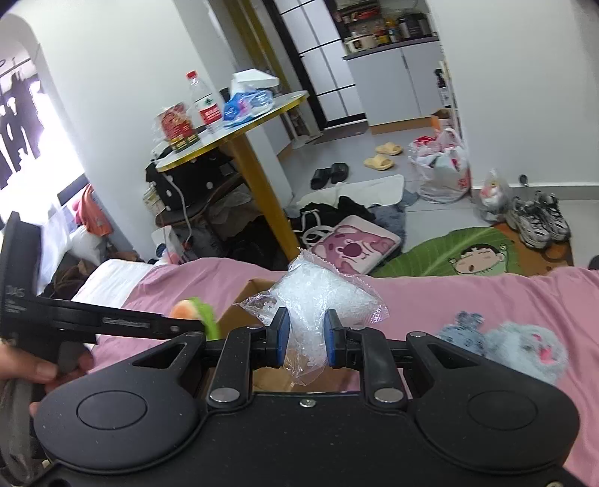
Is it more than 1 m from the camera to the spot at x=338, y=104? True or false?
True.

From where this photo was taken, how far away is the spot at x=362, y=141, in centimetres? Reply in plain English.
The camera sees the spot at x=362, y=141 at a depth of 227.1 cm.

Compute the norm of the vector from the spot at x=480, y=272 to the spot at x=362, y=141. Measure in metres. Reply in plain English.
Between the spot at x=480, y=272 and the spot at x=362, y=141, the distance is 1.749 m.

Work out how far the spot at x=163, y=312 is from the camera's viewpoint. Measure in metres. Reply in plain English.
From the viewpoint of this photo, the spot at x=163, y=312 is 0.571 m away.

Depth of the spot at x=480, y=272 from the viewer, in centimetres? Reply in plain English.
Looking through the camera, the spot at x=480, y=272 is about 84.8 cm away.

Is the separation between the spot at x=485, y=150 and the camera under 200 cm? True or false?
True.

